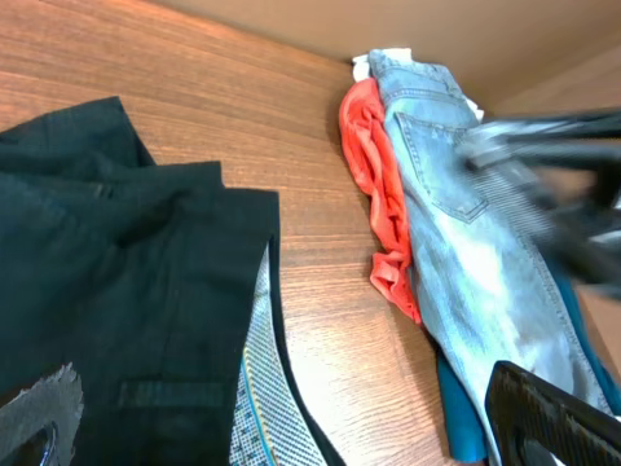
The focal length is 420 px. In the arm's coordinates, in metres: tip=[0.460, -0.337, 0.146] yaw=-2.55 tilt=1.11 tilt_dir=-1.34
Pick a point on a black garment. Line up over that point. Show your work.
Black garment: at (64, 254)
Spot straight below the gripper: (104, 432)
Offset right in the picture ≈ -0.040 m
Offset up in the picture ≈ 0.084 m
Picture right, in the arm's axes = (cos(yaw), sin(yaw)) = (cos(-2.55), sin(-2.55)) = (-0.830, -0.558)
Picture up, in the arm's axes = (-sin(yaw), cos(yaw)) = (0.558, -0.830)
Move = offset right * picture right + offset up * picture up = -0.040 * (-0.830, -0.558) + 0.084 * (0.558, -0.830) = (0.080, -0.047) m
Target = tip + move = (0.460, -0.337) + (0.080, -0.047) = (0.540, -0.384) m
Distance to move = sqrt(0.080^2 + (-0.047)^2) = 0.093 m
Lined up before moving (within 0.02 m)? 0.093 >= 0.02, so no
